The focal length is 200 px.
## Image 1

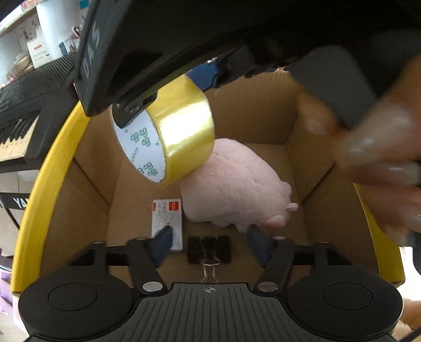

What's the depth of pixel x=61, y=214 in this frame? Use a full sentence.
Pixel x=61, y=214 sits 115mm from the camera.
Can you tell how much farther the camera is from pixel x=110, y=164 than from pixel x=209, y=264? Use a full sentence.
The depth gap between pixel x=209, y=264 and the farther pixel x=110, y=164 is 36mm.
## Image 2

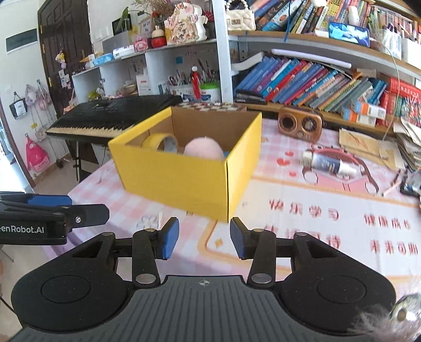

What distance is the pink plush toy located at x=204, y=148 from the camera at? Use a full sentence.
The distance between the camera and the pink plush toy located at x=204, y=148 comes out to 382mm.
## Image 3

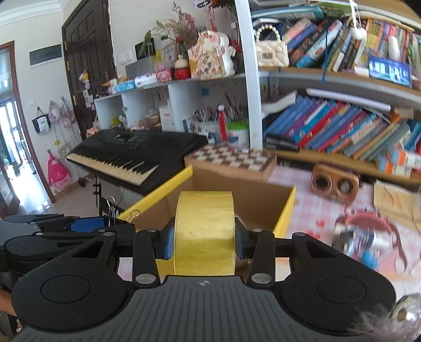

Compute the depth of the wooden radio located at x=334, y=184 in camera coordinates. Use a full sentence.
The range from the camera to the wooden radio located at x=334, y=184 is 419mm.
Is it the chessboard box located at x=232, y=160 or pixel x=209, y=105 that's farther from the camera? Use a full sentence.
Comparing pixel x=209, y=105 and the chessboard box located at x=232, y=160, the more distant object is pixel x=209, y=105.
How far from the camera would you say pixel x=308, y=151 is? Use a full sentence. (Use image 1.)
The distance from the camera to pixel x=308, y=151 is 198mm.
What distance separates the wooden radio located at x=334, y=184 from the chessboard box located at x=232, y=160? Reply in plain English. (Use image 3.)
Straight-line distance, the wooden radio located at x=334, y=184 to the chessboard box located at x=232, y=160: 320mm.
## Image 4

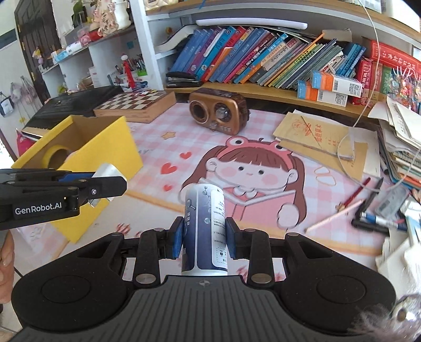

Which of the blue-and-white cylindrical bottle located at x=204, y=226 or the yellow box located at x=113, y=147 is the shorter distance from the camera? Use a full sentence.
Depth-wise, of the blue-and-white cylindrical bottle located at x=204, y=226 and the yellow box located at x=113, y=147, the nearer is the blue-and-white cylindrical bottle.
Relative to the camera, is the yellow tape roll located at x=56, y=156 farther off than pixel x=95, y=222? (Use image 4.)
Yes.
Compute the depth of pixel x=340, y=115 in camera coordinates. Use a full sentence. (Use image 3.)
Seen from the camera, pixel x=340, y=115 lies at a depth of 519mm.
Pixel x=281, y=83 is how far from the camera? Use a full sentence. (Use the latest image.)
From where the picture was taken, pixel x=281, y=83 is about 503mm away.
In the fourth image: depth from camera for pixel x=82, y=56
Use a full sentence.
Pixel x=82, y=56 lies at roughly 942mm from the camera.
